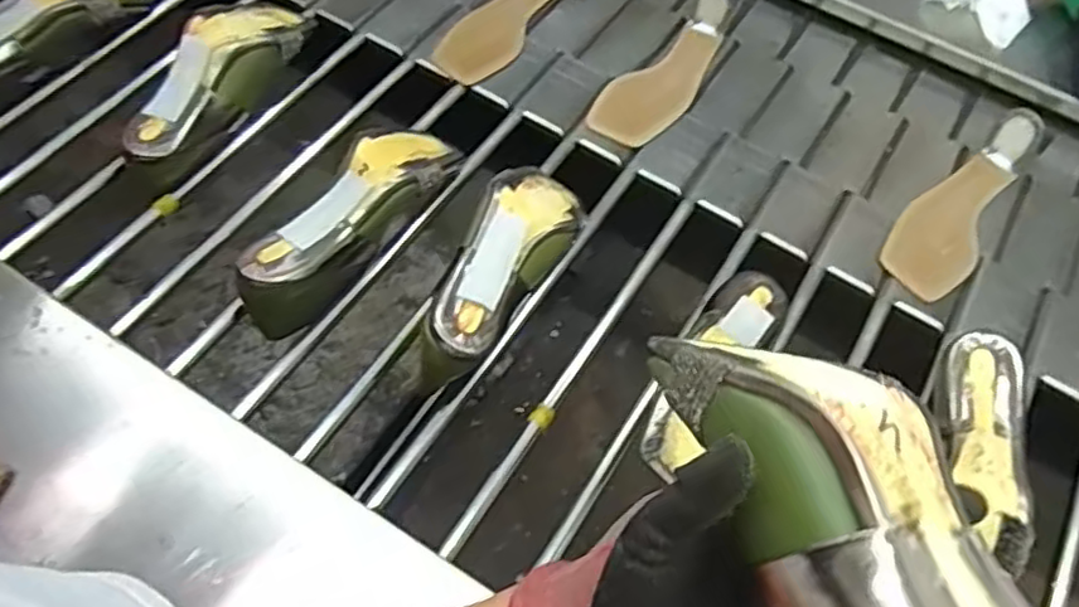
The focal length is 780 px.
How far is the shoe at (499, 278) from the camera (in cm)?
63.9
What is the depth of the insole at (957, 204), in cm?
72.0
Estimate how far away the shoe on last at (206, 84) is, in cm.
70.9
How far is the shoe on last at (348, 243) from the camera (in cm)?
65.6
